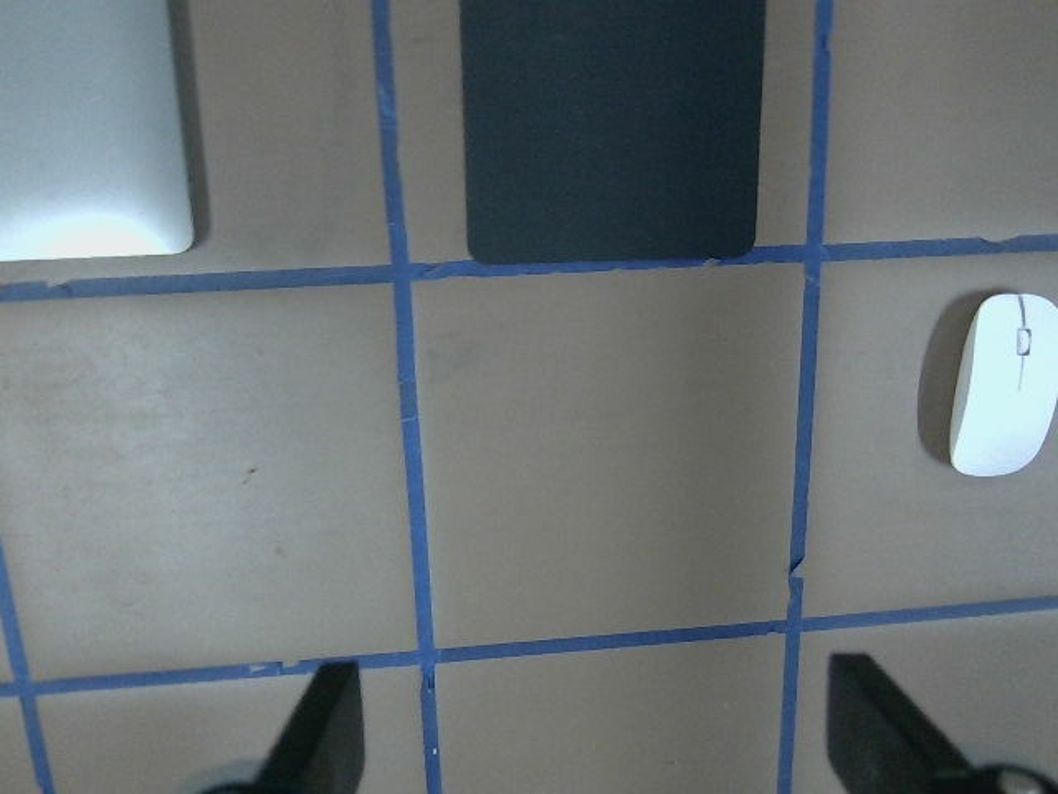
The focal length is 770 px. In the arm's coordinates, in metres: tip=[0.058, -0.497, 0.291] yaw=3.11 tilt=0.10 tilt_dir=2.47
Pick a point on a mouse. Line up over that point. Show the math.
Mouse: pixel (1009, 371)
Spot straight below the gripper: (513, 410)
Error right in the image ≈ 0.288 m
Error up in the image ≈ 0.018 m
Image right, in the arm's axes = (cos(yaw), sin(yaw)) = (cos(3.11), sin(3.11)) = (-1.000, 0.032)
Image up, in the arm's axes = (-sin(yaw), cos(yaw)) = (-0.032, -1.000)
Move = error right × image right + error up × image up = 0.288 × (-1.000, 0.032) + 0.018 × (-0.032, -1.000) = (-0.289, -0.009) m
New position = tip + move = (0.058, -0.497) + (-0.289, -0.009) = (-0.231, -0.506) m
Length of the move = √((-0.289)² + (-0.009)²) = 0.289 m
Lined up before the move (within 0.02 m)? 0.289 ≥ 0.02, so no
